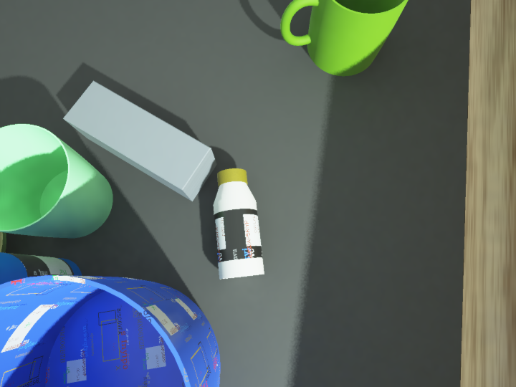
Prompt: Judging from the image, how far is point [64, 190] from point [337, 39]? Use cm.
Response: 28.7

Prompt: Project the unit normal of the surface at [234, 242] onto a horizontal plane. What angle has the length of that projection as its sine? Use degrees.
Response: 7

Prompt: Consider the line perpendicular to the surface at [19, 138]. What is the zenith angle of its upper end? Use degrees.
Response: 88

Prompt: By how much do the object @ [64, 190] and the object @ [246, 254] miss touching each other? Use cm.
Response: 10.8

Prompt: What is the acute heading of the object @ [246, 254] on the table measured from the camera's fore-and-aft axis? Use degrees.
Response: 6

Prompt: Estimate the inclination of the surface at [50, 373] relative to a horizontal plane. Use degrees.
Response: 1

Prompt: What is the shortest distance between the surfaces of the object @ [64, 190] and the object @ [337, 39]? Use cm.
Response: 23.5

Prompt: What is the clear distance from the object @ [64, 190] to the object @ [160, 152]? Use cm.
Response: 2.1

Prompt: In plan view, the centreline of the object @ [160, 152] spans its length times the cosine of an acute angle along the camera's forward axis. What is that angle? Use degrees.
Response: 59

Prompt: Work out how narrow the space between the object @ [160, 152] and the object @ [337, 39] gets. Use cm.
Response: 14.8

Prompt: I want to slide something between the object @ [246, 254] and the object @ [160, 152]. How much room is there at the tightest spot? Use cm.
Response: 1.2

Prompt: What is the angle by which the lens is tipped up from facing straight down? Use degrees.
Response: 14

